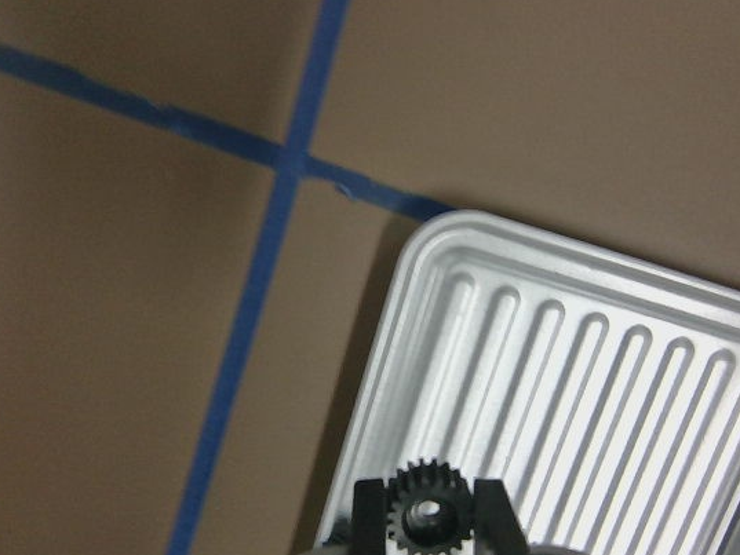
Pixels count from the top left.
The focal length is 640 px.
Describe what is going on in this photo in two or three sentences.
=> A gripper at the bottom edge holds a small black gear above a silver tray with raised ribs. The tray rests on a brown surface marked with crossing lines of blue tape.
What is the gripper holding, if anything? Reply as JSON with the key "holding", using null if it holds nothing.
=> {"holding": "black gear"}
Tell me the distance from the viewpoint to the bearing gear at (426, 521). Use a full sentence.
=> The estimated depth of the bearing gear at (426, 521) from the camera is 15.3 cm.
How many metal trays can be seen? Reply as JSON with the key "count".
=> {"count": 1}
